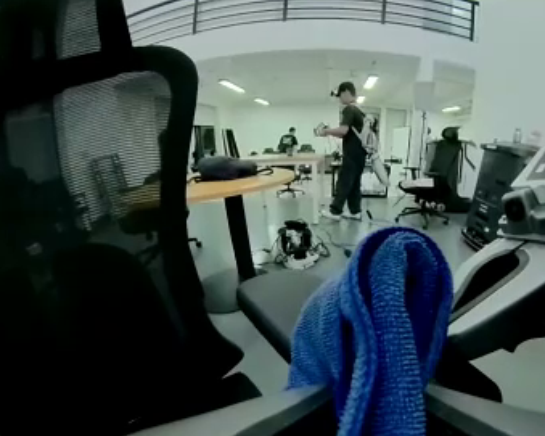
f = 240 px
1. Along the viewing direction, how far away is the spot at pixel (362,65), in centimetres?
roughly 368.5 cm
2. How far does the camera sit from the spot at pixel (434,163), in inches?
roughly 94.6 in
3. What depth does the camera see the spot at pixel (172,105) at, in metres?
roughly 0.340 m
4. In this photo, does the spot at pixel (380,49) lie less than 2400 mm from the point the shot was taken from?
no
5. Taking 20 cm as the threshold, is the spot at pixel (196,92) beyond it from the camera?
yes
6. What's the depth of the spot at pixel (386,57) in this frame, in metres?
roughly 3.207 m
